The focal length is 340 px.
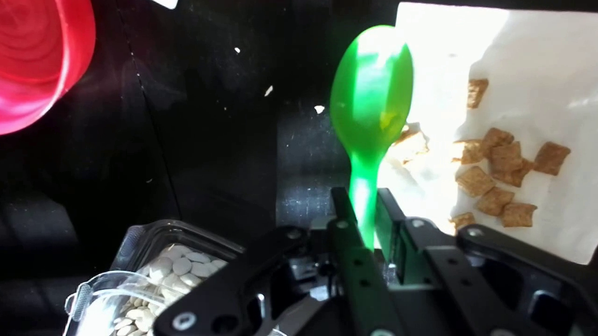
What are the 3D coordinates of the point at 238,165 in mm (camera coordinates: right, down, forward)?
(-43, -3, 236)

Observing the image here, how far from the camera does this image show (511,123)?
0.708 feet

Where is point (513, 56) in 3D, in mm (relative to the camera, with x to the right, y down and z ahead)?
(123, -66, 199)

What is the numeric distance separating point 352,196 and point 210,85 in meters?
0.116

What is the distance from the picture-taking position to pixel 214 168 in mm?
237

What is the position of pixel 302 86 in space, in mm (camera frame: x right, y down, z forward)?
(1, -52, 211)

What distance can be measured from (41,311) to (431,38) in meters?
0.378

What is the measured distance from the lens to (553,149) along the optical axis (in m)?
0.220

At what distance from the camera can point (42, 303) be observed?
0.975 ft

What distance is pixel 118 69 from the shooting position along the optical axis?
0.211 meters

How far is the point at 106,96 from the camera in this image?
0.716 feet

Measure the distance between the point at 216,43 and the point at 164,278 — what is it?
15.3 centimetres

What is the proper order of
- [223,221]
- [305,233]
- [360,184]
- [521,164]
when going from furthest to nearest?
[223,221]
[521,164]
[360,184]
[305,233]

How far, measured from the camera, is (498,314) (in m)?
0.075

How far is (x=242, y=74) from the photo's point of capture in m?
0.210

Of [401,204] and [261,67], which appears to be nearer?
[261,67]

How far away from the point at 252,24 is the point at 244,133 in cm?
6.7

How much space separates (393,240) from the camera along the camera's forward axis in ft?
0.452

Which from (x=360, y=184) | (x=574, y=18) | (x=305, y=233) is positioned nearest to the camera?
(x=305, y=233)

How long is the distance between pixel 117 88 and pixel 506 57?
0.776 ft

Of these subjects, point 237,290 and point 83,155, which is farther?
point 83,155

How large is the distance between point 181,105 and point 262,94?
5.2 cm

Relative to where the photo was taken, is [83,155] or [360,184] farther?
[83,155]
